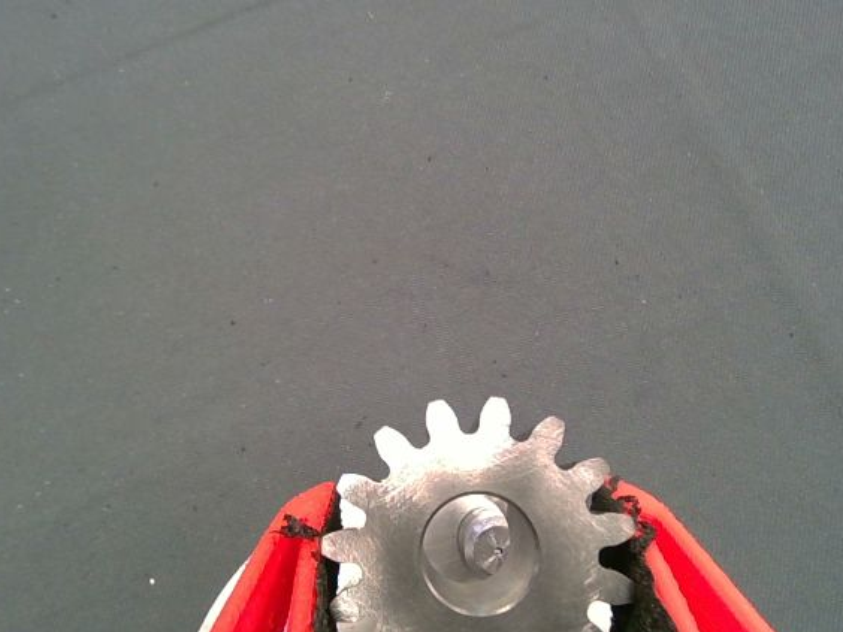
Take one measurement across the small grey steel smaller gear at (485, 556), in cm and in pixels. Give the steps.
True size ≈ 3.5 cm
Edges: (323, 549), (597, 562)
Apparent size = √((597 − 323)² + (562 − 549)²) = 274 px
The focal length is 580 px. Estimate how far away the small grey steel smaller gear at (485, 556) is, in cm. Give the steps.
Distance = focal length × true size / apparent size = 580 × 3.5 / 274 = 7.4 cm
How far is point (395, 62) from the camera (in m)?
0.177
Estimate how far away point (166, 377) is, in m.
0.161
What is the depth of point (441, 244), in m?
0.166
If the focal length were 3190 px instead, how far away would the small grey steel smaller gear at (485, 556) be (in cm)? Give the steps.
Distance = focal length × true size / apparent size = 3190 × 3.5 / 274 = 40.7 cm
